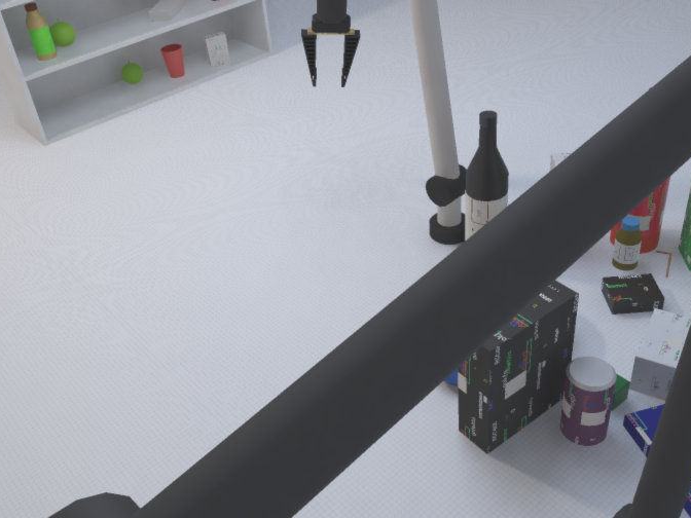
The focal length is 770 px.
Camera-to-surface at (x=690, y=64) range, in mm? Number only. 475
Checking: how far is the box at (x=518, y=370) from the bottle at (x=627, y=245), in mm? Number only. 456
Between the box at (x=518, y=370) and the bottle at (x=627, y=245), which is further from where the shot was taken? bottle
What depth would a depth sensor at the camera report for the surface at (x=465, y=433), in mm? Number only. 1139
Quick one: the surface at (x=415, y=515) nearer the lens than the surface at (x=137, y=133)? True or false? True
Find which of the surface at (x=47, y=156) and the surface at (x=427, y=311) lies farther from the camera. surface at (x=47, y=156)
